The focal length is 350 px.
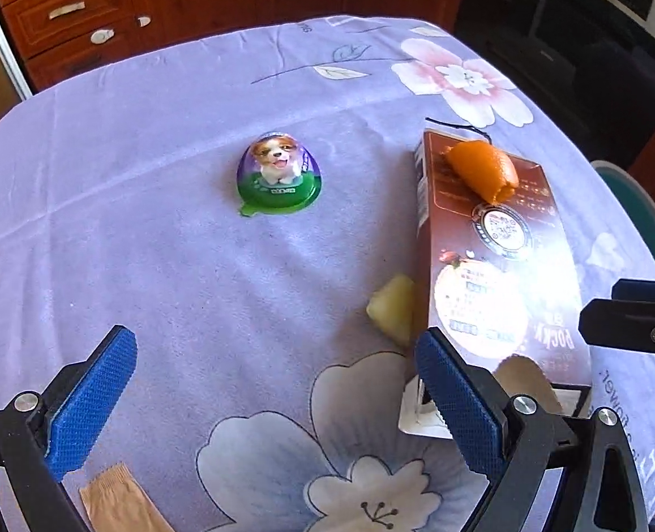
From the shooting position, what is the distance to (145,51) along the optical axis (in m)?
0.876

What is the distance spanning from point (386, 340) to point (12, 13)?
1243 millimetres

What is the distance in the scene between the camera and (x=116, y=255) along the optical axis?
179mm

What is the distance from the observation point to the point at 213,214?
0.199 meters

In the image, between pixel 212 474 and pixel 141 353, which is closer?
pixel 212 474

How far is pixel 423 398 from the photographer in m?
0.128

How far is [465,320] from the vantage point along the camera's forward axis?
5.61 inches

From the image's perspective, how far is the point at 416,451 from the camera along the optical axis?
148mm

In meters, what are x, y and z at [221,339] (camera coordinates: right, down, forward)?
(-0.052, 0.037, 0.165)

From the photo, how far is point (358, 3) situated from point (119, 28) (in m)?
0.878

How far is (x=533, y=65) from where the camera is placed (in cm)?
61.7

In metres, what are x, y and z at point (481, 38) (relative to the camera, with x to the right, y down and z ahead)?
(0.435, -0.575, 0.709)

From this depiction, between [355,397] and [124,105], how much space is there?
29.2 centimetres

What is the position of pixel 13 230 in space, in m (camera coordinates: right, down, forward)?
(-0.226, -0.020, 0.175)

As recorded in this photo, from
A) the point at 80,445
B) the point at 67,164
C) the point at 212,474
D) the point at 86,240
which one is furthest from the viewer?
the point at 67,164

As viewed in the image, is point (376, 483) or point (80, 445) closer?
point (80, 445)

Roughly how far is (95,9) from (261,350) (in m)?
1.144

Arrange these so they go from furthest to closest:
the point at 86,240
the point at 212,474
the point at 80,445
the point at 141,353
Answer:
the point at 86,240
the point at 141,353
the point at 212,474
the point at 80,445

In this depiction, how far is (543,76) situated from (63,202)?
0.903 m

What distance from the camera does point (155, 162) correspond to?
0.216m

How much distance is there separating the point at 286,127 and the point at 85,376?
0.717ft

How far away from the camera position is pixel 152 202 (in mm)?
199

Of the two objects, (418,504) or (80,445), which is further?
(418,504)
